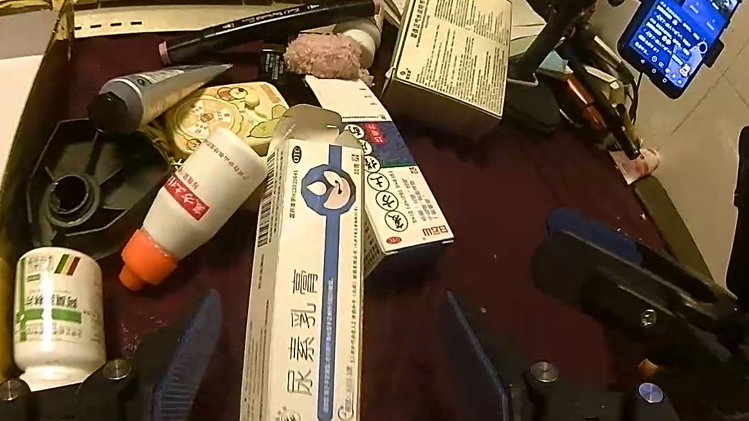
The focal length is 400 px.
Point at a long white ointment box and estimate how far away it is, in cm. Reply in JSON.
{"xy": [305, 312], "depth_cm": 12.1}
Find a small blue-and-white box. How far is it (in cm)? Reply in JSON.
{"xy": [398, 188], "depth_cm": 16.2}
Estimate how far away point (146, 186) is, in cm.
14.5
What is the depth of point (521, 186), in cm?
24.4
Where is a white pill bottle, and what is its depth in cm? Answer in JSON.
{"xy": [57, 312], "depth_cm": 9.7}
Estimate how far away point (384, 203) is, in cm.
15.5
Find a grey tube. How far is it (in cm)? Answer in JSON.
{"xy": [153, 92], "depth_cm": 14.5}
